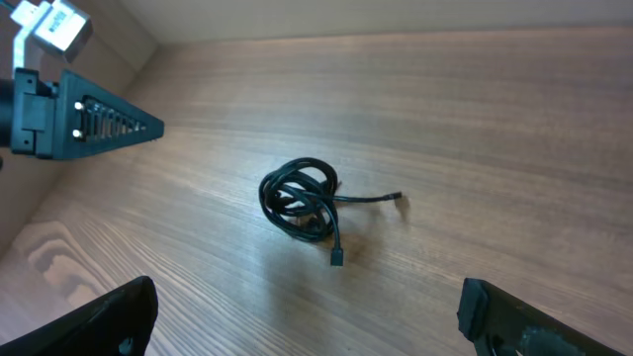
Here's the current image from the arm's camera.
**Question:** For the small plug at pixel x=337, y=251, what's the left/right correction for the gripper (cm)? Tell me briefly.
**Answer:** Approximately 2.7 cm right.

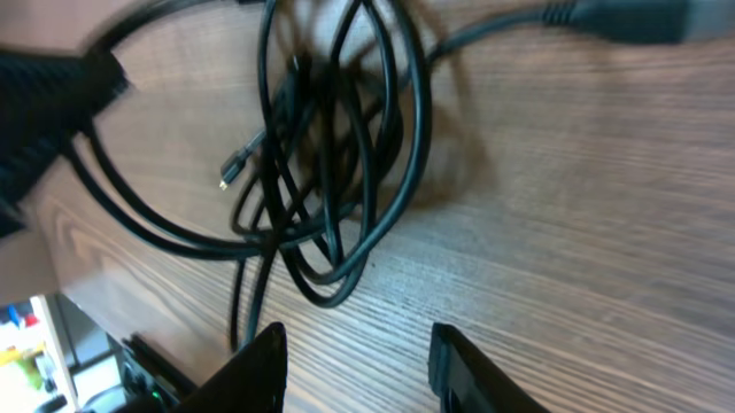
**Question:** For the plug at pixel x=634, y=22, what's the left/right correction for the gripper (cm)? Tell me briefly.
**Answer:** Approximately 9.2 cm right.

